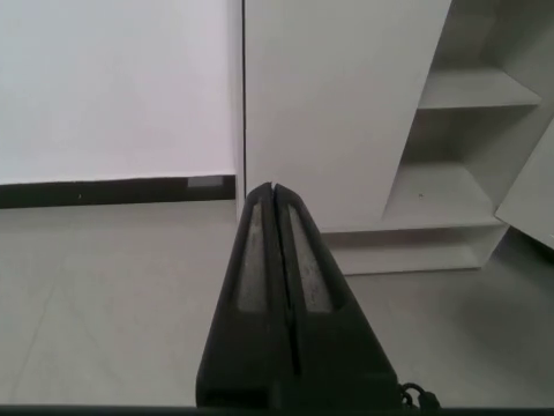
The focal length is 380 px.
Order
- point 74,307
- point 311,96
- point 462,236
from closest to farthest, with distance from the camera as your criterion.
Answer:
point 311,96
point 74,307
point 462,236

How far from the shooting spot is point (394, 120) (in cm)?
47.7

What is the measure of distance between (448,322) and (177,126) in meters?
0.557

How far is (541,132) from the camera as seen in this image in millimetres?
512

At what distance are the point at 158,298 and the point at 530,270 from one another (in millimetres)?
655

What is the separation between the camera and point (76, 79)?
0.581 m

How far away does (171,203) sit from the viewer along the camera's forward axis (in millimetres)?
741

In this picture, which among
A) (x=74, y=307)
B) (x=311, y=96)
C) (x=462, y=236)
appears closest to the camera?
(x=311, y=96)

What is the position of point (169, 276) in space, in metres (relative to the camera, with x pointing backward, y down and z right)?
(-0.623, 0.117, -0.186)

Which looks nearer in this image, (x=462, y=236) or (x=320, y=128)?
(x=320, y=128)

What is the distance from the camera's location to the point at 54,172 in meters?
0.668

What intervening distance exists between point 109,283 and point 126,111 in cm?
29.5

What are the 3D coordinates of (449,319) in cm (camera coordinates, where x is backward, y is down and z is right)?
(-62.0, 17.7, 27.1)

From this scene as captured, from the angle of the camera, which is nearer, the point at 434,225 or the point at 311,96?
the point at 311,96

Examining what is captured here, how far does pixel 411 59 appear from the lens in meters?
0.432

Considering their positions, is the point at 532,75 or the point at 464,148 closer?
the point at 532,75

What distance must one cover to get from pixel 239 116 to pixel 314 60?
102 millimetres

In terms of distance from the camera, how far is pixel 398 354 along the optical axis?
56.6 centimetres

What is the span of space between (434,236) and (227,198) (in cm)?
39.9

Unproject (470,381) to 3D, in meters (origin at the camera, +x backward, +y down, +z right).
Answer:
(-0.544, 0.243, 0.268)

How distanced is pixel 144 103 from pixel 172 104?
4.7cm

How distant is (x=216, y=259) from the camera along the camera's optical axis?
25.97 inches

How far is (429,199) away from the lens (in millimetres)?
631
